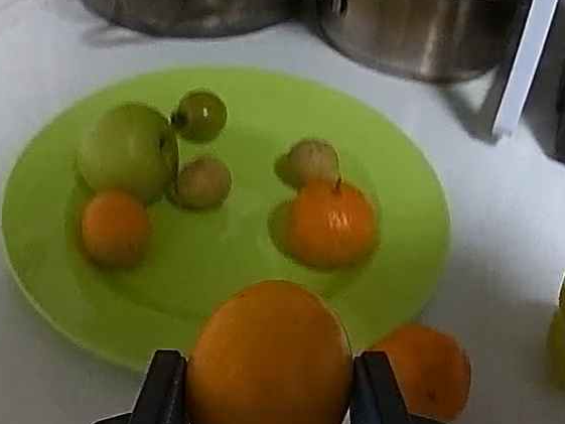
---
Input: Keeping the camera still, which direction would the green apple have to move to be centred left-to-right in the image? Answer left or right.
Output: Right
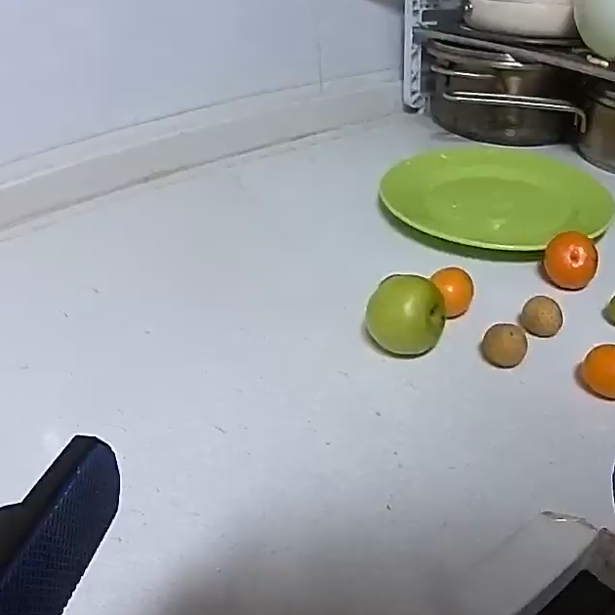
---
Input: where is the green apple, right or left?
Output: Right
